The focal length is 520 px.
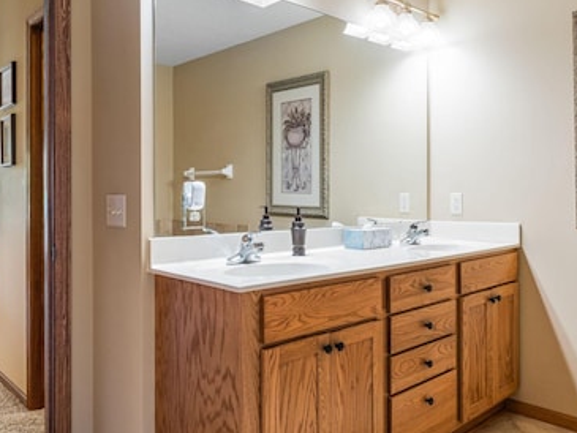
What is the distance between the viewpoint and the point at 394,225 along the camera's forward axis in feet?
9.58

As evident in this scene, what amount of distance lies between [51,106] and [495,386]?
7.70ft

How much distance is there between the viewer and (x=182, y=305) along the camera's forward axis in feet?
5.80

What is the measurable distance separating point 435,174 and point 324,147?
79 centimetres

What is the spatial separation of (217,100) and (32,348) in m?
1.62

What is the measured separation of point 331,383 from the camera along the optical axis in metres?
1.72

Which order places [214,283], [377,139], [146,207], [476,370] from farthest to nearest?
[377,139] → [476,370] → [146,207] → [214,283]

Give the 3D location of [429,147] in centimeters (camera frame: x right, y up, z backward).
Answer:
(83, 40, -302)

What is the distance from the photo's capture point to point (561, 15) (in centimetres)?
247

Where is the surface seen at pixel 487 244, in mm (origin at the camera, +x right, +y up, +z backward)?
(1044, -143, -2693)

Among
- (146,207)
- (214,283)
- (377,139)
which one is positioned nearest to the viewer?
(214,283)

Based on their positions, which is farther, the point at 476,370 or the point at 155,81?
the point at 476,370

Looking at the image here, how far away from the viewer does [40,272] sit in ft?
8.91

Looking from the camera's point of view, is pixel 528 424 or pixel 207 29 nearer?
pixel 207 29

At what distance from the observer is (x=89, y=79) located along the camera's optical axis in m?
2.19

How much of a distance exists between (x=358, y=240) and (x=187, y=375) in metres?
1.12

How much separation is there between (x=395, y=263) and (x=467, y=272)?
0.55 metres

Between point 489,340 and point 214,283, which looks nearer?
point 214,283

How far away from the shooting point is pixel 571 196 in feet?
8.07

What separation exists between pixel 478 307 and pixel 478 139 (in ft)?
3.12

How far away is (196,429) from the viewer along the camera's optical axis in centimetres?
170

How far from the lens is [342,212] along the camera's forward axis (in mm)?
2678

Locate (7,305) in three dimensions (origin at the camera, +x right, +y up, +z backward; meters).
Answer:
(-1.63, -0.52, -3.15)
